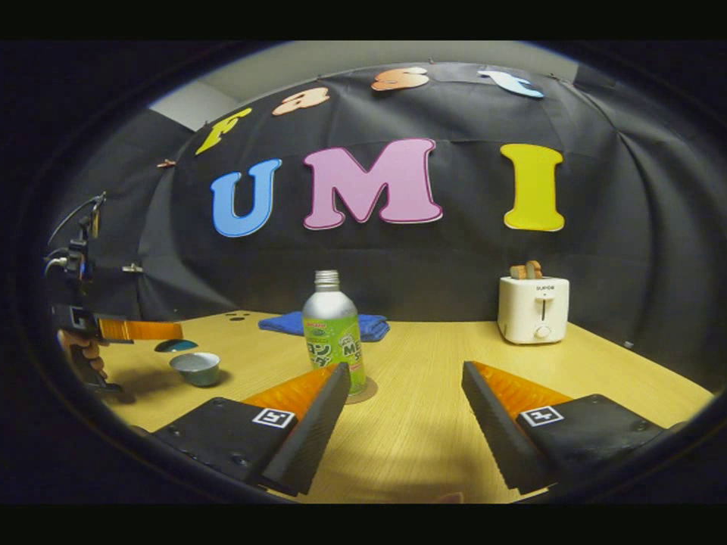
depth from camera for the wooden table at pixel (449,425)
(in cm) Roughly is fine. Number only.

17

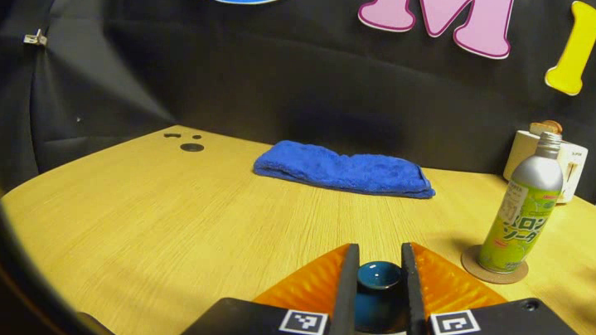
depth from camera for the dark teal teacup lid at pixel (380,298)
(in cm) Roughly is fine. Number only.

11

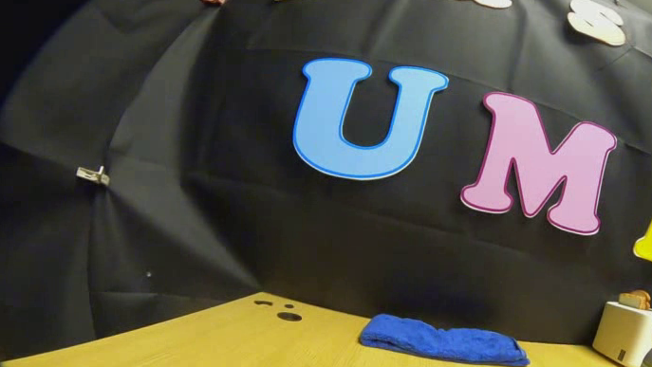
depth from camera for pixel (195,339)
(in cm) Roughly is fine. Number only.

39

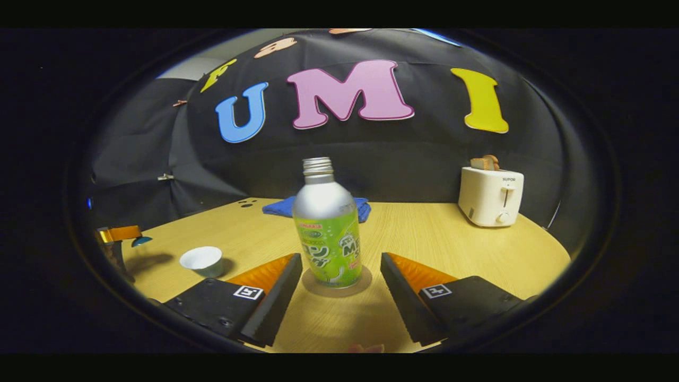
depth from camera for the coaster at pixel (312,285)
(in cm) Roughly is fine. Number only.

19

